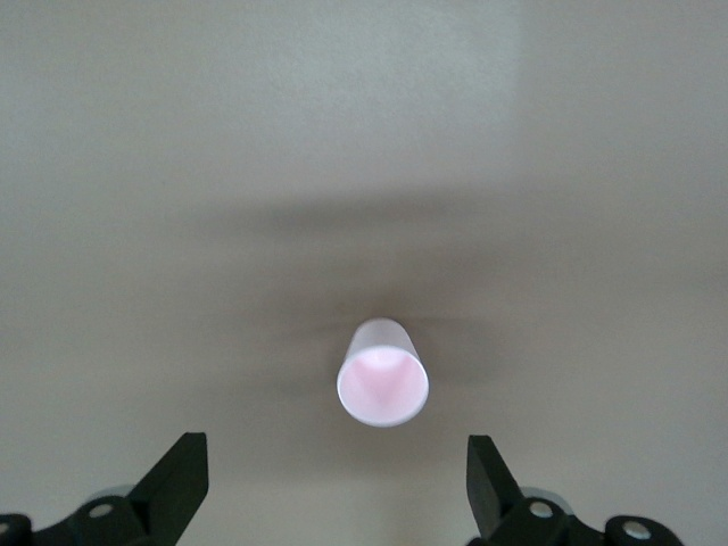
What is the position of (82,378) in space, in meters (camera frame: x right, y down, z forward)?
(-0.298, 0.105, 0.456)

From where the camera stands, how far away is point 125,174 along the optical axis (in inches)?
15.43

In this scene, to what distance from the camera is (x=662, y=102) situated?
37.9 centimetres

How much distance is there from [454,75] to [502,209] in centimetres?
12.5

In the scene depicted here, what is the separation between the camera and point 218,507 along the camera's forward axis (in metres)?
0.513

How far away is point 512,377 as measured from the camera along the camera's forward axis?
463 millimetres

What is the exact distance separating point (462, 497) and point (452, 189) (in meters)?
0.358

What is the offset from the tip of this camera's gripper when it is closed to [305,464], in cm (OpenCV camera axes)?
(-6.0, 14.8, 33.1)

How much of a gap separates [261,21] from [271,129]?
0.084 metres

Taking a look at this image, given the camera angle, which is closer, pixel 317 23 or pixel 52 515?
pixel 317 23

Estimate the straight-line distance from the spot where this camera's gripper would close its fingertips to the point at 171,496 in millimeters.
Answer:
61

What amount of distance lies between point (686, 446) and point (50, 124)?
0.720 metres

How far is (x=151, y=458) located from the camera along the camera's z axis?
1.608 feet

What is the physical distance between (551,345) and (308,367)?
251 mm

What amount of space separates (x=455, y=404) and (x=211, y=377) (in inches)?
10.24

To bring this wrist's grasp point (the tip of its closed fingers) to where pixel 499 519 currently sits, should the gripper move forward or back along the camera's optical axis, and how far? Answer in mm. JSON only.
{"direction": "back", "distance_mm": 51}

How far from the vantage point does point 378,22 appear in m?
0.356

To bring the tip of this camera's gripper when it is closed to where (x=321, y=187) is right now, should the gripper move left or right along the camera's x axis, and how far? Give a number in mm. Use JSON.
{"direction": "left", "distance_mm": 31}

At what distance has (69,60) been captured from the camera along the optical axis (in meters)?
0.362

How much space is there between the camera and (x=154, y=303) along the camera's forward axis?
1.414ft

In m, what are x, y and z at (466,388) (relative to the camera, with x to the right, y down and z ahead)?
(0.105, 0.117, 0.466)

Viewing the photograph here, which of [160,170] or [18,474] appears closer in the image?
[160,170]

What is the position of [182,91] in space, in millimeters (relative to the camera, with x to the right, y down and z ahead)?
(-157, -158, 370)

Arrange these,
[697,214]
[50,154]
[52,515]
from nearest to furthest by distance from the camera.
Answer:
[50,154]
[697,214]
[52,515]

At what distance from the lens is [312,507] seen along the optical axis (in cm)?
51.5

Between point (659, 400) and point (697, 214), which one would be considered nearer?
point (697, 214)

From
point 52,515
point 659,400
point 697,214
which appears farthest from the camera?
point 52,515
